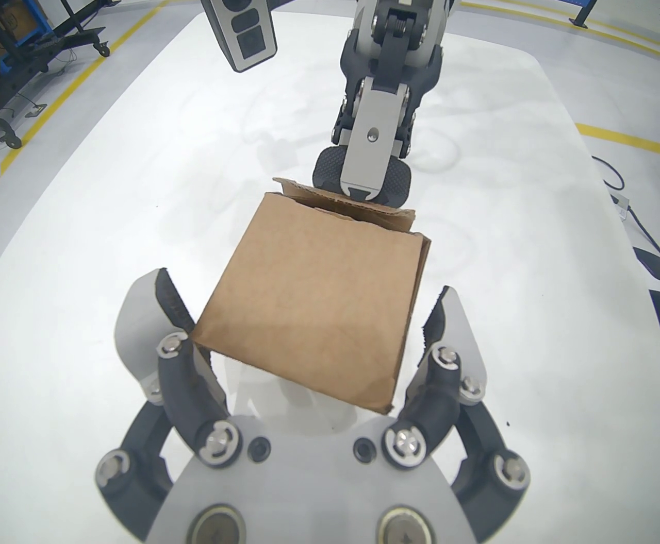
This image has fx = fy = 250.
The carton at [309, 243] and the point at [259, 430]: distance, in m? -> Just about 0.08 m.
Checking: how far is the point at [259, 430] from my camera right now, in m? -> Close to 0.06 m.
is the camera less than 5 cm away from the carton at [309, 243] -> no
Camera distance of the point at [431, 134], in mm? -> 275 mm from the camera.
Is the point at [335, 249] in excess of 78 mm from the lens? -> yes
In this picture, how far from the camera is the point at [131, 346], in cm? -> It's about 7 cm away.
